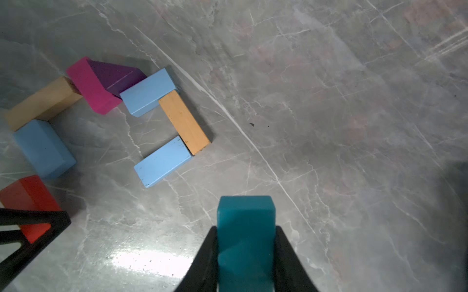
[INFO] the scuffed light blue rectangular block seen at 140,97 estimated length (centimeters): 6.2
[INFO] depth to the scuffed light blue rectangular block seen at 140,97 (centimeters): 19.9
